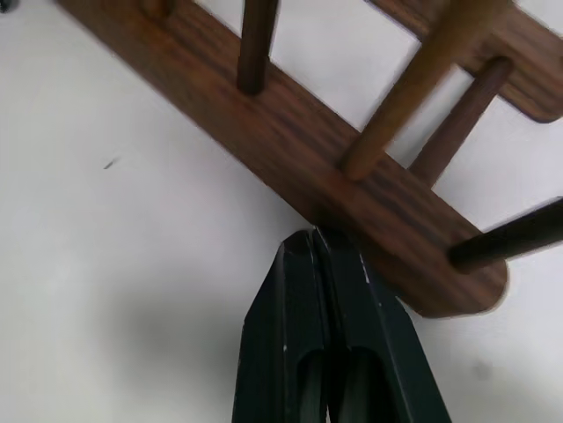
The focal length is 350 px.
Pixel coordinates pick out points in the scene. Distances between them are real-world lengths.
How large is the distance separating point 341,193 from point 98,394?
0.082 m

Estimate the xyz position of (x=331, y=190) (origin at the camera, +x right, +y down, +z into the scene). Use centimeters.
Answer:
(1.4, -0.5, 9.1)

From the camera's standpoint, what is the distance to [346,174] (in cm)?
9.3

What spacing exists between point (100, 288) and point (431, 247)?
92 mm

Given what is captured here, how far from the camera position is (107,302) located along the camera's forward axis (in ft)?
0.317

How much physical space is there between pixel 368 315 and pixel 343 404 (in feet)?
0.055

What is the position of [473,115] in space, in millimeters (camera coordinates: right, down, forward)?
(76, -37, 134)

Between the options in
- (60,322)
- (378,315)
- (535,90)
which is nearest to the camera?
(378,315)

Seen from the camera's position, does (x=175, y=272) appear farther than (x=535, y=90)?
No

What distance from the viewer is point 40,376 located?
0.089m

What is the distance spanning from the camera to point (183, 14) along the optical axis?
0.105 meters

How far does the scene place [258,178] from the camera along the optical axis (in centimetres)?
11.4

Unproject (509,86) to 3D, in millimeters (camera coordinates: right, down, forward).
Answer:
(103, -55, 152)

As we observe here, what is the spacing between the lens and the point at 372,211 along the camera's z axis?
0.301 feet

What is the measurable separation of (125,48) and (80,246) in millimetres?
66

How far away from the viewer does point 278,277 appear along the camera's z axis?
0.070m

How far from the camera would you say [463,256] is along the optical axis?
8.5cm

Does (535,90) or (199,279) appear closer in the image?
(199,279)

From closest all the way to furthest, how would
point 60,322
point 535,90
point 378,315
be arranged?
point 378,315 → point 60,322 → point 535,90

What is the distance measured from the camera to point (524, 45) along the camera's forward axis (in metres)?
0.142

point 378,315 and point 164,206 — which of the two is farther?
point 164,206

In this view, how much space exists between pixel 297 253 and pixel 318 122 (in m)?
0.041
